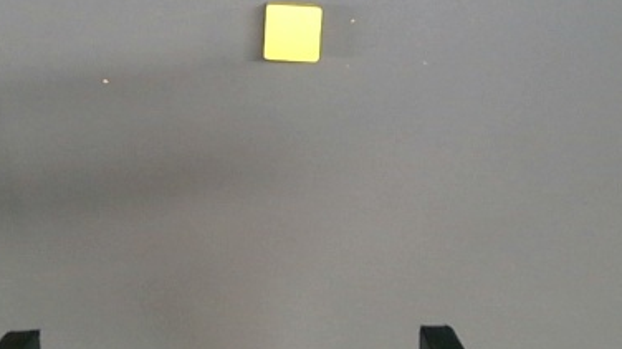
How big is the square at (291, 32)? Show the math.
True size ≈ 5.4 cm
Edges: (262, 31), (324, 34)
Size in the image = √((324 - 262)² + (34 - 31)²) = 62 px
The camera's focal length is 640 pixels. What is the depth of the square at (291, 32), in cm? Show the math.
Distance = focal length · true size / size in the image = 640 · 5.4 / 62 = 55.7 cm
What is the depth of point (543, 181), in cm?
64.9
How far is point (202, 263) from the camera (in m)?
0.67
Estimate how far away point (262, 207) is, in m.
0.66
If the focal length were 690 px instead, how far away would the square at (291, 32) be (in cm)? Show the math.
Distance = focal length · true size / size in the image = 690 · 5.4 / 62 = 60.1 cm
